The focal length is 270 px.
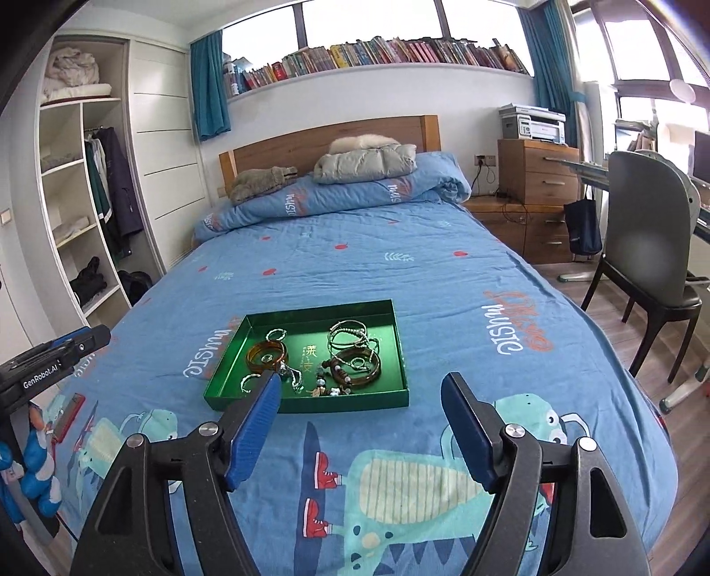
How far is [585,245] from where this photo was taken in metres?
1.204

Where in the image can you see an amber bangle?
[254, 357]

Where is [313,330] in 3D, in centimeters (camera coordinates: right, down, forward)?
(-9.0, 5.2, 50.7)

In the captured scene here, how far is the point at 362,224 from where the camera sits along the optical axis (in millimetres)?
1110

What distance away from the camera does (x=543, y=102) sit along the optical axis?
4.119 feet

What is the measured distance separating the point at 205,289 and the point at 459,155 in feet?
5.825

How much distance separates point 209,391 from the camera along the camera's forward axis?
0.360 m

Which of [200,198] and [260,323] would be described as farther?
[200,198]

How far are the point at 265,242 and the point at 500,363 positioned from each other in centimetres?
103.0

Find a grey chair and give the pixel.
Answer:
(652, 248)

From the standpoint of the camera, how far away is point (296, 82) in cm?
140.7

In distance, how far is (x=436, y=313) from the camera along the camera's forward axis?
511 mm

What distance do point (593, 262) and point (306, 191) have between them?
209.2cm

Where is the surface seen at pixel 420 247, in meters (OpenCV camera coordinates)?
(0.181, -0.169, 0.823)

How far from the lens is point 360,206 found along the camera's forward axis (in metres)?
1.352

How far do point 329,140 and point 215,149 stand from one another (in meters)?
0.911

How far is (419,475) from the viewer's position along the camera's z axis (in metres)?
0.258

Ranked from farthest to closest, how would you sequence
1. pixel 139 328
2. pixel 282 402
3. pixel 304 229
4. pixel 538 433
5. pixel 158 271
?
1. pixel 158 271
2. pixel 304 229
3. pixel 139 328
4. pixel 282 402
5. pixel 538 433

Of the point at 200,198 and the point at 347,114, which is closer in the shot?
the point at 347,114
